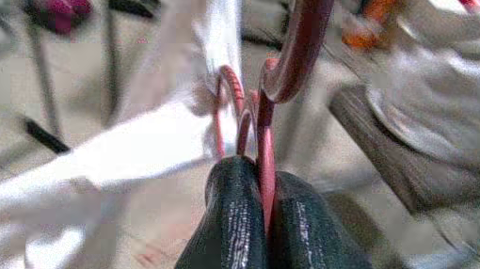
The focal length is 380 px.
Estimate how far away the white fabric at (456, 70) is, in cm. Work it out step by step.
Actual span ≈ 29.5 cm
Opposite edges: (437, 157), (470, 11)
Span in pixels = √((470 - 437)² + (157 - 11)²) = 150 px
Depth = focal length · actual span / span in pixels = 380 · 29.5 / 150 = 74.7 cm
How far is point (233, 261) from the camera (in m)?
0.06
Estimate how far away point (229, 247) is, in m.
0.07
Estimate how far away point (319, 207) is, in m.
0.07
